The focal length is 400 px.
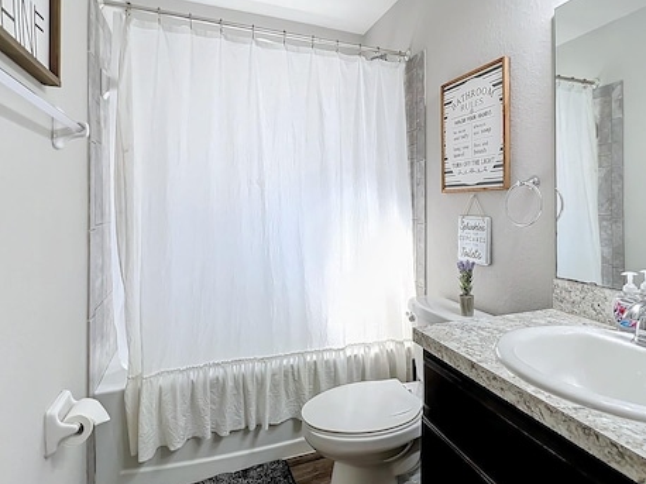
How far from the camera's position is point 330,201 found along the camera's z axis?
2003 mm

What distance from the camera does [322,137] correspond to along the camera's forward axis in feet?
6.49

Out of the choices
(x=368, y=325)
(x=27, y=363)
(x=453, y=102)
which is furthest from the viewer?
(x=368, y=325)

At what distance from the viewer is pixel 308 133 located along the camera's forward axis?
1959 millimetres

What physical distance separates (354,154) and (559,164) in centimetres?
101

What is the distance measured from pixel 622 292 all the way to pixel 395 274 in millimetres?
1167

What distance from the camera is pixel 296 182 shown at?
6.37 feet

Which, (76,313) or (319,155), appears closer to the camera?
(76,313)

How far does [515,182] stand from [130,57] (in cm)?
168

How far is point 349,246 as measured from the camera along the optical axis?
6.76 feet

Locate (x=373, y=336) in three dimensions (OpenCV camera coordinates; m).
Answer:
(0.27, 0.49, 2.13)

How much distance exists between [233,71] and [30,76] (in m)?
0.96

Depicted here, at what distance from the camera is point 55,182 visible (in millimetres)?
1233

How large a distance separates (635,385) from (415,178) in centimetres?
148

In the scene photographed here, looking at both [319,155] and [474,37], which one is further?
[319,155]

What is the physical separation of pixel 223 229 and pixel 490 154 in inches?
47.6

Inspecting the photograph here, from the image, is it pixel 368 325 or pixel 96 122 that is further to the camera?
pixel 368 325

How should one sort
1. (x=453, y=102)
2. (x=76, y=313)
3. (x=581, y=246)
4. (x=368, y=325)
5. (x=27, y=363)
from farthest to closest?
(x=368, y=325) → (x=453, y=102) → (x=76, y=313) → (x=581, y=246) → (x=27, y=363)

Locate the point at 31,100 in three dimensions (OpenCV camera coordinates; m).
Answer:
(-0.57, -0.28, 0.80)

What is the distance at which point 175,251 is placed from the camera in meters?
1.79

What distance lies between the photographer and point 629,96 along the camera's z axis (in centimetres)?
106

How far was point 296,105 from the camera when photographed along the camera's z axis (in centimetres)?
193

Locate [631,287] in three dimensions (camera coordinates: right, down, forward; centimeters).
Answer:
(85, 12, 105)
